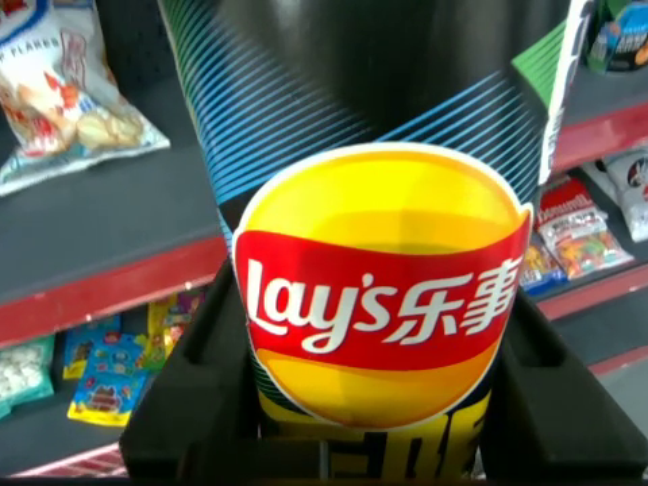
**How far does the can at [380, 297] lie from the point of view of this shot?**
about 2.1 inches

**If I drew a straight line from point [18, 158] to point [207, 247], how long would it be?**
about 9.9 inches

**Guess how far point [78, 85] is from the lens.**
about 17.6 inches

